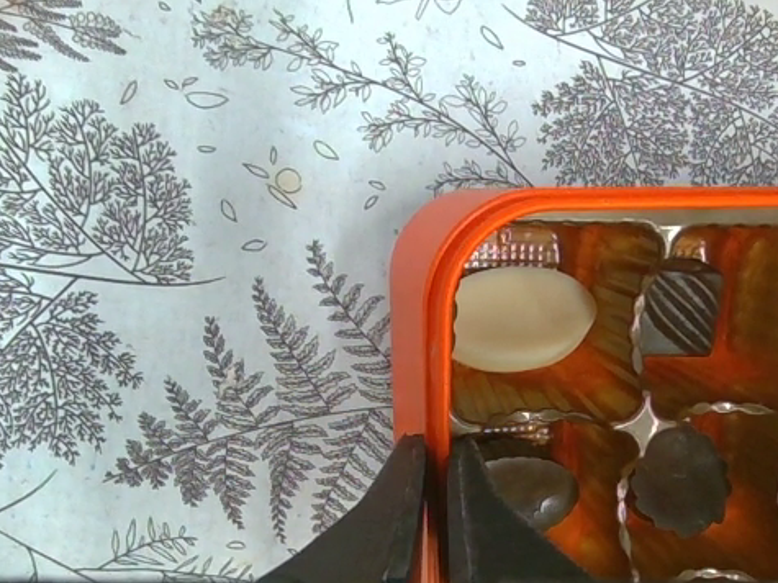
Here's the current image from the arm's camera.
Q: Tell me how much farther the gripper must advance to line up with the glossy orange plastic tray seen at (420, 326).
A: 0.7 cm.
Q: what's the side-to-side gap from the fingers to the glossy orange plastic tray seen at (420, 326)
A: Left 0.3 cm.
